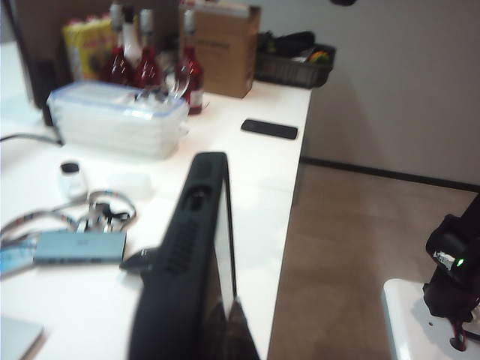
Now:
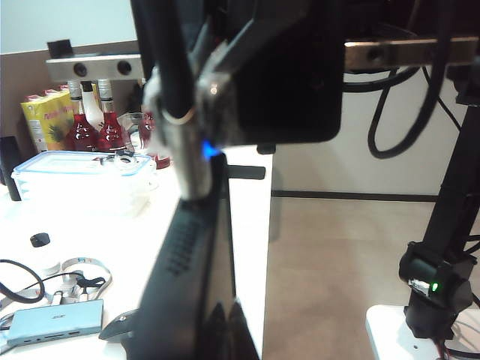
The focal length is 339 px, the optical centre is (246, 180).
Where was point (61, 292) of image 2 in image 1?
[87, 220]
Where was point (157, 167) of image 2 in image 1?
[189, 113]
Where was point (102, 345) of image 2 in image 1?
[122, 274]
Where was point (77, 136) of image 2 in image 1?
[114, 69]
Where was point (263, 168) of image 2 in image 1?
[295, 129]
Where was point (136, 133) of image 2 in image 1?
[172, 75]
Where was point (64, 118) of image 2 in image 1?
[103, 49]
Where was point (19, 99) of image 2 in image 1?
[61, 22]
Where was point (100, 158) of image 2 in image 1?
[135, 94]
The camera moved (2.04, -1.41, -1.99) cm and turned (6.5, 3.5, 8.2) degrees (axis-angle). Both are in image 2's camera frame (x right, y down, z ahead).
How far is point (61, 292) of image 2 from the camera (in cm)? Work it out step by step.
Match in image 1: (87, 220)
Lens distortion: small
With the camera's turn undone = (87, 220) rotated by (-6.5, -3.5, -8.2) degrees = (67, 287)
Parallax in x = 67 − 61 = 6 px, too small to triangulate
Depth ≈ 55.6 cm
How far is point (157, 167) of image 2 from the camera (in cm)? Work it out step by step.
Match in image 1: (189, 113)
Lens distortion: small
With the camera's turn undone = (189, 113) rotated by (-6.5, -3.5, -8.2) degrees = (162, 162)
Parallax in x = 162 − 157 = 5 px, too small to triangulate
Depth ≈ 107.3 cm
